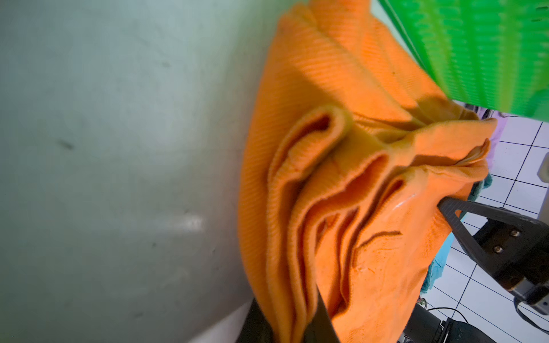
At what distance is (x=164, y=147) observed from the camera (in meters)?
0.051

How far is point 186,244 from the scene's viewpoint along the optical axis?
6.7cm

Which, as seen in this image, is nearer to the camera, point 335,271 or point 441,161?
point 335,271

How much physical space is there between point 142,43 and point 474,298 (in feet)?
3.097

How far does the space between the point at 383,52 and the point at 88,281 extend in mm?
132

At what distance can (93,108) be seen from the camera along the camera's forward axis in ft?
0.135

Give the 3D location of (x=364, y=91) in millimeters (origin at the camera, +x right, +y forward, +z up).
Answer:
(34, 76, 30)

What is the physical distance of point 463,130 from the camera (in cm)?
15.7

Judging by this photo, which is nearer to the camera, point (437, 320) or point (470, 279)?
point (437, 320)

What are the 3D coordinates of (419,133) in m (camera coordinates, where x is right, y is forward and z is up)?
(0.086, 0.117, 0.022)

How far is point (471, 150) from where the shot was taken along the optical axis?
0.191m

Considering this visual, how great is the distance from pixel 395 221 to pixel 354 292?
0.053 metres

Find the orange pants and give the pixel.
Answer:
(342,178)

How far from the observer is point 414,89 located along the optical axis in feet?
0.417

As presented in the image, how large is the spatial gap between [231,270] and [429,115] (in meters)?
0.171

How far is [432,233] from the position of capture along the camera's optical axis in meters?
0.210

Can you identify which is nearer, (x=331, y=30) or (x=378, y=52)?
(x=331, y=30)

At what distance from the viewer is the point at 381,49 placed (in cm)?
8.7
